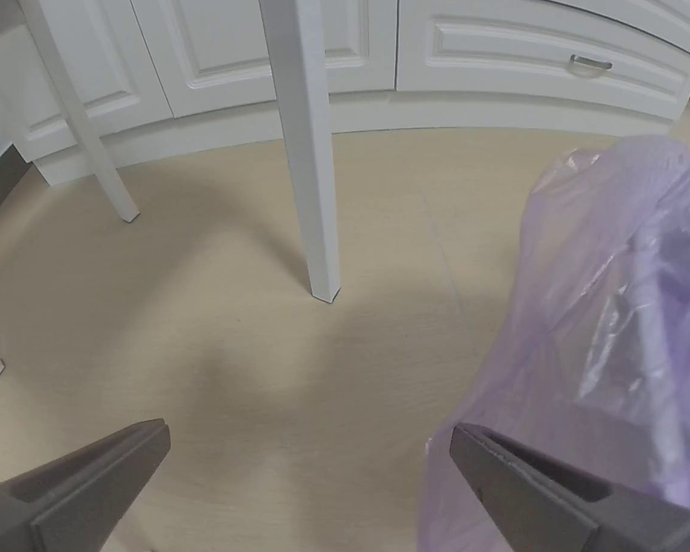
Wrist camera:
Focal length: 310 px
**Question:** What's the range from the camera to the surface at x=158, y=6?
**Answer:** The depth is 324 mm.

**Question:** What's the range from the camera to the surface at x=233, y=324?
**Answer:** The depth is 336 mm.

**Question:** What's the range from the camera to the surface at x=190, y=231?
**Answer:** The depth is 426 mm.

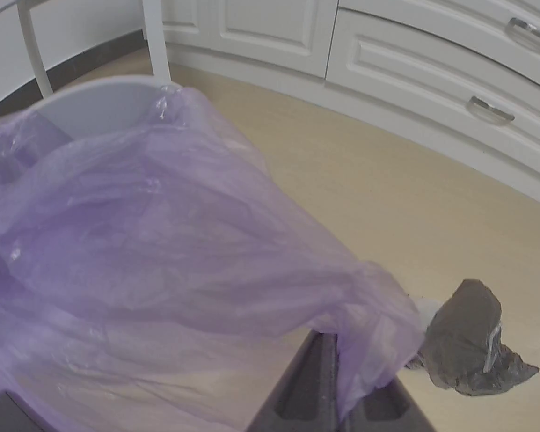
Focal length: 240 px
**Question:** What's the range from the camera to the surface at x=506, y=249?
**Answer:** The depth is 324 mm.

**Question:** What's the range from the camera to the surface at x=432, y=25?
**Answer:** The depth is 314 mm.

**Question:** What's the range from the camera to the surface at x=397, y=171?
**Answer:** The depth is 459 mm.

